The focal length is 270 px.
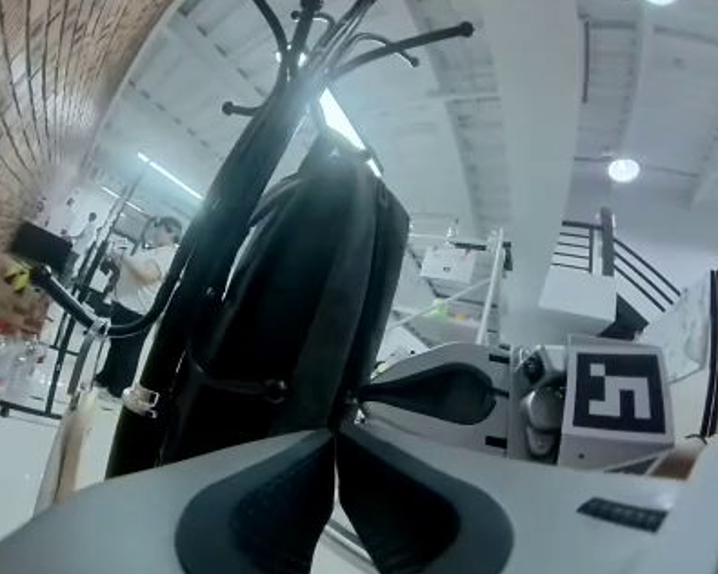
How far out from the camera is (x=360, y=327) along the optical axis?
21.4 centimetres

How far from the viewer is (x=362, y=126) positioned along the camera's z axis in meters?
2.089

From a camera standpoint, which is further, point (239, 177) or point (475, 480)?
point (239, 177)

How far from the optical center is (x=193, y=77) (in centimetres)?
185.9

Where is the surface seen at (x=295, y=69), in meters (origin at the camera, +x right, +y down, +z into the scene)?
(-0.067, -0.252, 0.264)

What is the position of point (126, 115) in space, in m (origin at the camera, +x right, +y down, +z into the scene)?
(-2.699, -2.107, 2.283)

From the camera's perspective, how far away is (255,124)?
0.874ft

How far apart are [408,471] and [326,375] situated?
0.132 meters

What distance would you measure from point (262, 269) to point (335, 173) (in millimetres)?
107

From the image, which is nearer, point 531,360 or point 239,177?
point 531,360

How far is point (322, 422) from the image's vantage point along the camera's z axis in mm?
194

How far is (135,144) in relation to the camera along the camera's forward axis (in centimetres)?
276.1

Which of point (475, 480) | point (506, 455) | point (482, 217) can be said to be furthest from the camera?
point (482, 217)

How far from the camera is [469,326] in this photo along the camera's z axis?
137.8 centimetres

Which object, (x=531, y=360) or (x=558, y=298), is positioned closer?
(x=531, y=360)

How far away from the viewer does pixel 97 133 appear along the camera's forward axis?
85.04 inches

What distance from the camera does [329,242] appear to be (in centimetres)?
21.7

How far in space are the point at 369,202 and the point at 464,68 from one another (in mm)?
1892

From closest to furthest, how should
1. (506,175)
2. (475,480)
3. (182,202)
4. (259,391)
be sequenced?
(475,480) < (259,391) < (506,175) < (182,202)

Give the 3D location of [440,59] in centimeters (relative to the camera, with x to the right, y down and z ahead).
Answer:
(53.8, -141.5, 141.6)

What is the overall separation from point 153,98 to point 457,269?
3385 mm

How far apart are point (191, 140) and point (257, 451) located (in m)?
3.729

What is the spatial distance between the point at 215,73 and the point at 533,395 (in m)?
2.845
